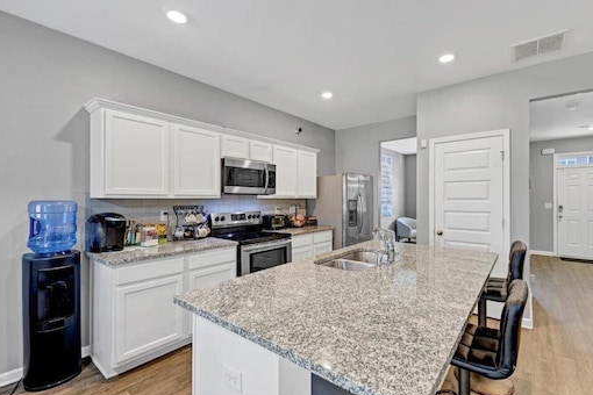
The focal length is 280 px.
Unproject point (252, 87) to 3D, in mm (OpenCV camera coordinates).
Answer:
(-522, -1384, 3608)

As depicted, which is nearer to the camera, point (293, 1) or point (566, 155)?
point (293, 1)

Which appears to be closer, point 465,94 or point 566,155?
point 465,94

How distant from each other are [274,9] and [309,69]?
0.99 m

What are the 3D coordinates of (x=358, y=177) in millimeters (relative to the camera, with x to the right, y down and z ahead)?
(1073, -347, 4687)

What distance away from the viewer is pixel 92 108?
2579 mm

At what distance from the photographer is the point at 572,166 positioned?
5700 millimetres

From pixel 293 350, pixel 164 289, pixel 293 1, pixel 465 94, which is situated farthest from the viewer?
pixel 465 94

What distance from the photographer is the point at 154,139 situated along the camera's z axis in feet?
9.13

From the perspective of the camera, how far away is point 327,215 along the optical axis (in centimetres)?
465

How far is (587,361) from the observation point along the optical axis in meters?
2.16

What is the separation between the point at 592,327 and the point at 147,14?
200 inches

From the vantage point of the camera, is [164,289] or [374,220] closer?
[164,289]

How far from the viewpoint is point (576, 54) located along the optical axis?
8.17 feet

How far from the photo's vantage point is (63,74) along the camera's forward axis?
102 inches

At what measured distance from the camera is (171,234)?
3222mm

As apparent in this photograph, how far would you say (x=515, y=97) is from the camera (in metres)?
2.87

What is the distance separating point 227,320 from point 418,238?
3.12 metres

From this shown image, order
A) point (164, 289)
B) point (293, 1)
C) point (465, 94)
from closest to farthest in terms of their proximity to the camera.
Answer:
point (293, 1) → point (164, 289) → point (465, 94)

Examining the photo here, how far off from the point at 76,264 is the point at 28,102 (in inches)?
52.4

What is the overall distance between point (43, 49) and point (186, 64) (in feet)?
3.56

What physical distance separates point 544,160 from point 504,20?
231 inches

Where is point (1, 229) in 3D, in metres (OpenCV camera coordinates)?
(-2.16, 0.23, 2.34)
